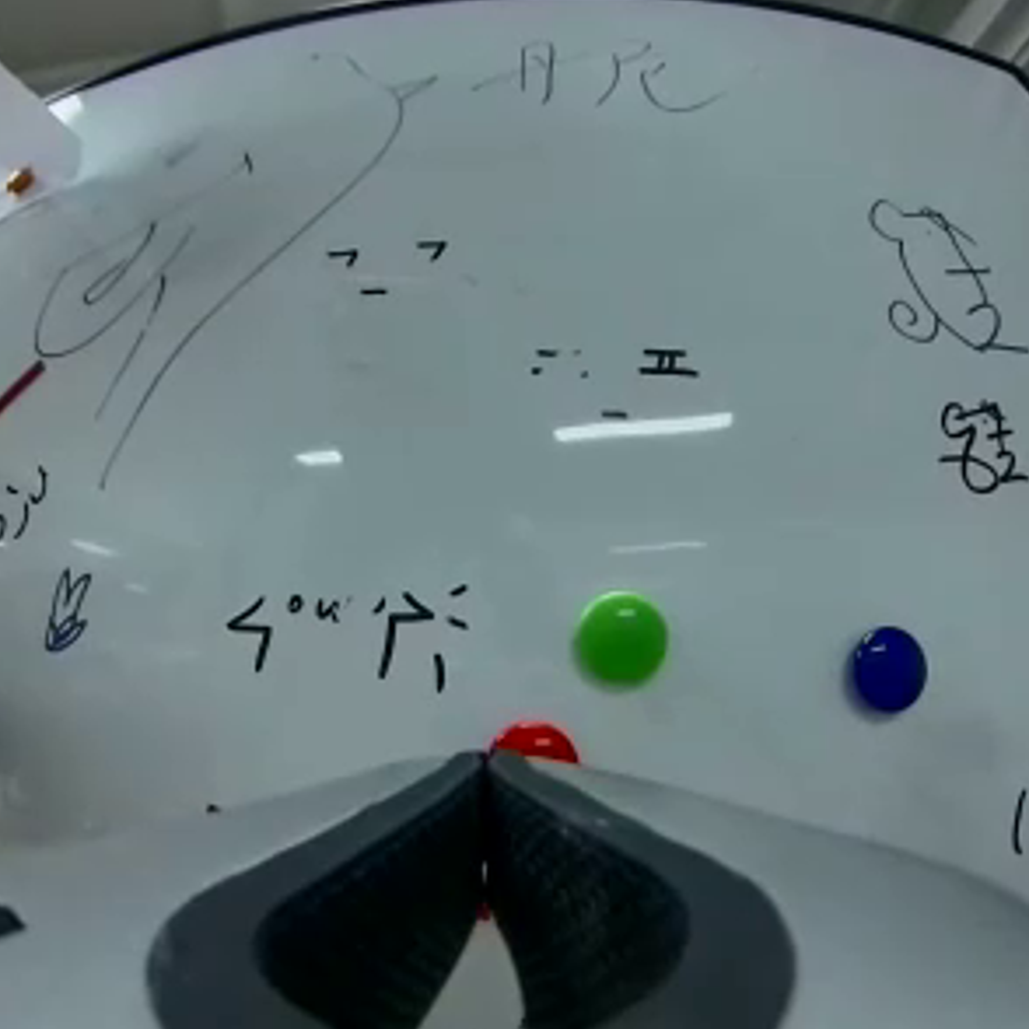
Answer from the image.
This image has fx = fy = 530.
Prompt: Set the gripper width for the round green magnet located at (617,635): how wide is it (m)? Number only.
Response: 0.030

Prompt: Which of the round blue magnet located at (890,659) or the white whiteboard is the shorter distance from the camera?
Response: round blue magnet

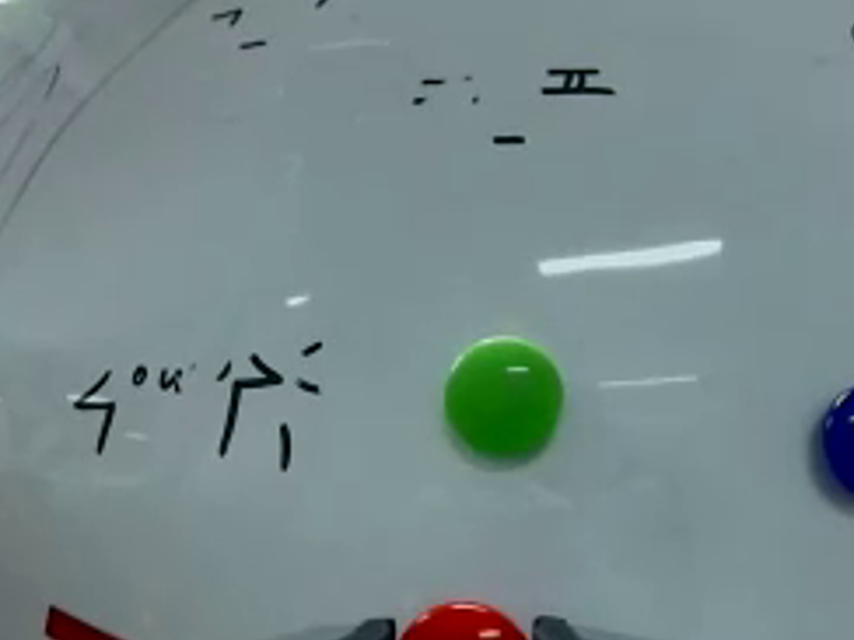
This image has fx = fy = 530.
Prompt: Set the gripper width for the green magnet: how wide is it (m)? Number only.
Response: 0.028

